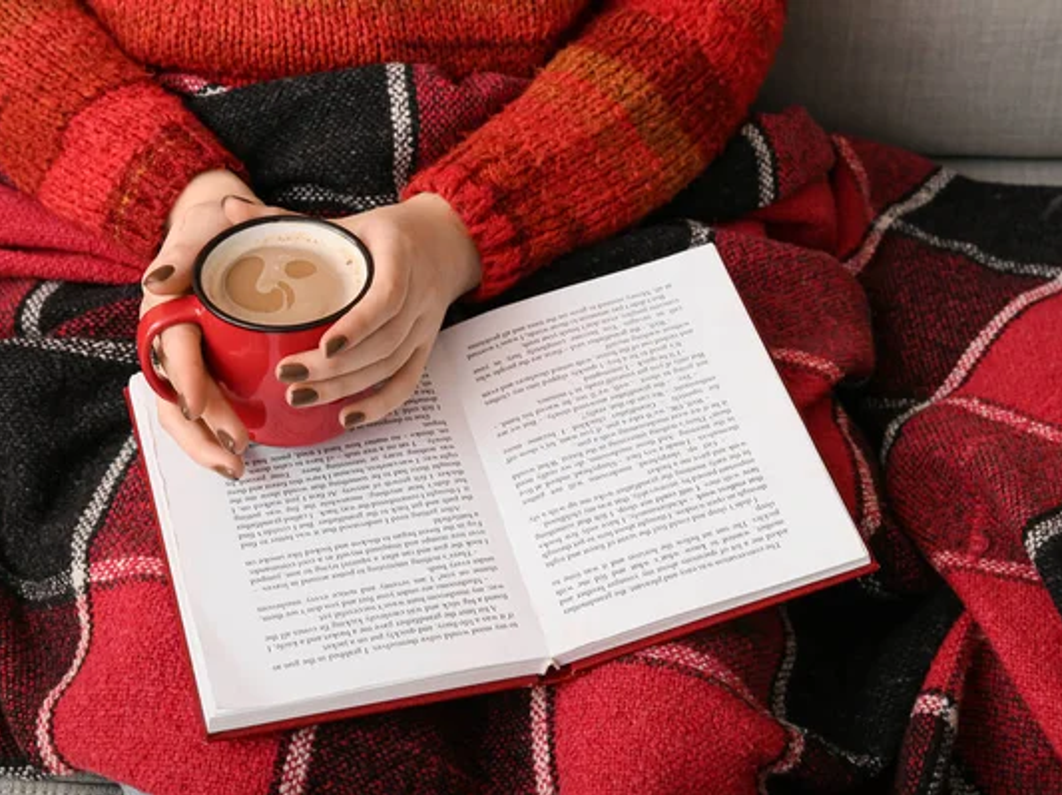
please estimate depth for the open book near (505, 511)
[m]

About 0.866 m

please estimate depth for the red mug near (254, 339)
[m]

About 0.797 m

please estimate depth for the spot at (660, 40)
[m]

About 0.985 m

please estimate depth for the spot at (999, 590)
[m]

About 0.906 m

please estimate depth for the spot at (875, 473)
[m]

About 0.961 m

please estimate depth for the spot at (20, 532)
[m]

About 0.906 m

